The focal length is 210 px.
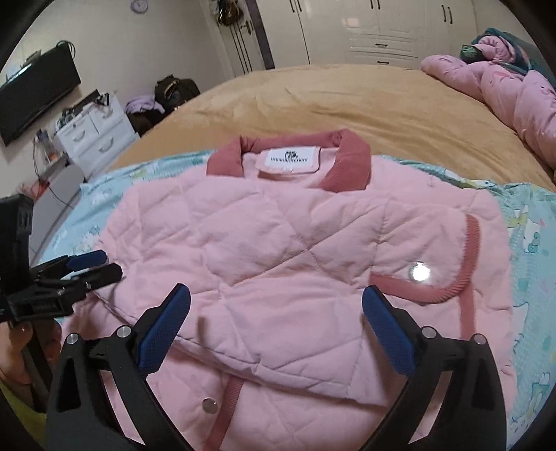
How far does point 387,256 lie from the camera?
129 mm

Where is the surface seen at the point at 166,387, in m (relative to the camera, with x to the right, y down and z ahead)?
(-0.097, 0.141, 0.130)

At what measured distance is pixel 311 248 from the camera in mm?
143

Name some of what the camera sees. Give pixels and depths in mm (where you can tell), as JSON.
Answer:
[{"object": "metal snap", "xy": [419, 271], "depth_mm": 112}, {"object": "tan bedspread", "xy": [348, 101], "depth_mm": 493}, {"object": "dark pink collar", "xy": [344, 167], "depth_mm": 235}, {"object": "wall TV", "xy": [35, 94]}]

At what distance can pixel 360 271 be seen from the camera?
132 millimetres

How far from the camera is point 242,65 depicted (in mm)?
2303

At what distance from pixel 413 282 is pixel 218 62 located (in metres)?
3.479

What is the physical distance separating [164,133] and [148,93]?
1609mm

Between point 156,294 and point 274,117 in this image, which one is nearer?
point 156,294

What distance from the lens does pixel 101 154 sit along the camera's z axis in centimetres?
103.2

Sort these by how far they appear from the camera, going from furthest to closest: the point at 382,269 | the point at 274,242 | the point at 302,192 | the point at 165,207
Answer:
the point at 165,207 → the point at 302,192 → the point at 274,242 → the point at 382,269

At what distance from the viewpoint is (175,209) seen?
20.1cm

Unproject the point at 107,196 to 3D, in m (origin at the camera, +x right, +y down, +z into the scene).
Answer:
(-0.458, -0.086, 0.437)

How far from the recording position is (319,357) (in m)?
0.101

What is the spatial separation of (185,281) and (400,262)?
150 mm

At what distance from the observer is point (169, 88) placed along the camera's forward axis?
1.541 meters

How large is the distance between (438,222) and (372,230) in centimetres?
5.1

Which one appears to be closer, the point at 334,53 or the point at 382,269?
the point at 382,269
